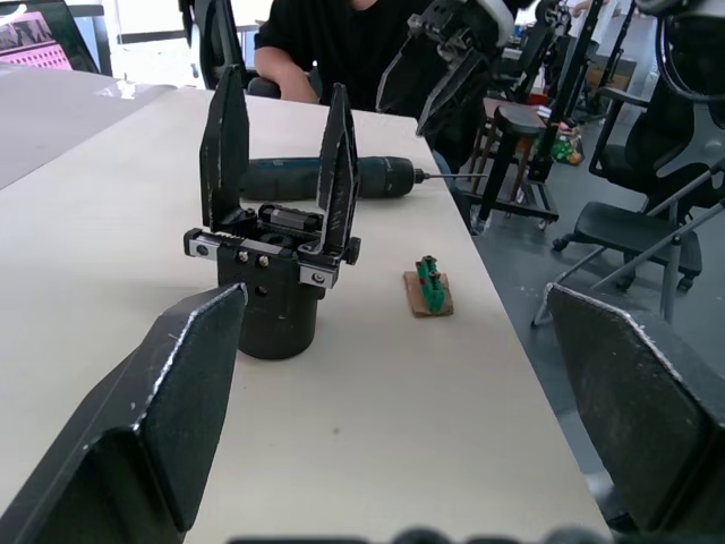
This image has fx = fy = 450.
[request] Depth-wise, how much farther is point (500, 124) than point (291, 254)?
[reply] 85 centimeters.
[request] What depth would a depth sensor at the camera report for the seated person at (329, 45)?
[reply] 98 centimeters.
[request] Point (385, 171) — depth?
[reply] 43 centimeters.
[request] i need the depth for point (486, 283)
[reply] 34 centimeters.
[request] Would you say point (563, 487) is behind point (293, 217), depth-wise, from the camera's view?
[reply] No.
